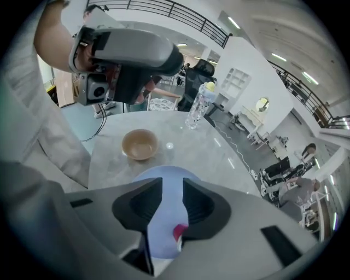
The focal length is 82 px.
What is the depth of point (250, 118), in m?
2.305
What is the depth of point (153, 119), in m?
0.404
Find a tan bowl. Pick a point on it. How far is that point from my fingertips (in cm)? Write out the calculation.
Where the fingertips would meet: pixel (169, 176), depth ~ 10.7 cm
Tan bowl: pixel (140, 144), depth ~ 28.6 cm
Ahead = object depth - fingertip depth = 28.6 - 10.7 = 17.9 cm
Right of the fingertips ~ -11.4 cm
Down from the fingertips ~ -2.9 cm
Straight-line distance = sqrt(ahead**2 + right**2 + down**2) = sqrt(17.9**2 + (-11.4)**2 + (-2.9)**2) = 21.4 cm
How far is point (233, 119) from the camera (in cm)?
268.7
